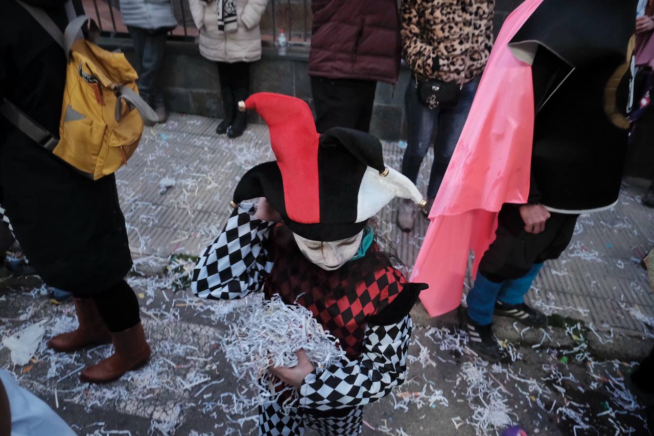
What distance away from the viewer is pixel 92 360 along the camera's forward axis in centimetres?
260

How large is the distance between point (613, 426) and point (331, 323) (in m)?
2.06

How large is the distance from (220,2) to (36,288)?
10.4ft

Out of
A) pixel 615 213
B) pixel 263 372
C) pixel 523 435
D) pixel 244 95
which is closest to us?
pixel 263 372

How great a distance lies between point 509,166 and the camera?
2.02 meters

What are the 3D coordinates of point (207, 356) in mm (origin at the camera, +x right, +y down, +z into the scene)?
(-760, 878, 2660)

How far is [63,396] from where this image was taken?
2.41 m

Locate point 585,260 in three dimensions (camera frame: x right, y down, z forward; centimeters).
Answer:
(220, 37, 355)

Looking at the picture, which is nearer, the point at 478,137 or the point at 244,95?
the point at 478,137

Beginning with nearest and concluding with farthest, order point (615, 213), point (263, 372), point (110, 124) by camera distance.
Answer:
1. point (263, 372)
2. point (110, 124)
3. point (615, 213)

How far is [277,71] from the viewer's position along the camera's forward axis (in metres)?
5.10

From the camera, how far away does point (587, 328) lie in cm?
293

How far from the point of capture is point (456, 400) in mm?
2490

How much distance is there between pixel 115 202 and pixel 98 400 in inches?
47.2

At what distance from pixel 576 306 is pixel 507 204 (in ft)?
4.60

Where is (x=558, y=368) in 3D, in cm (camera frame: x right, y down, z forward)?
(150, 97, 271)

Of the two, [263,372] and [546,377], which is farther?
[546,377]

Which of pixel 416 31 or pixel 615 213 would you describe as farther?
pixel 615 213

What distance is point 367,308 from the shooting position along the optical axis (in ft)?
4.64

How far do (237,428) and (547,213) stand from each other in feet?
6.57

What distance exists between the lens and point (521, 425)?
239 centimetres

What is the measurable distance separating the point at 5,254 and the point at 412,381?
122 inches

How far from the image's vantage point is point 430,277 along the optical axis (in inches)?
103
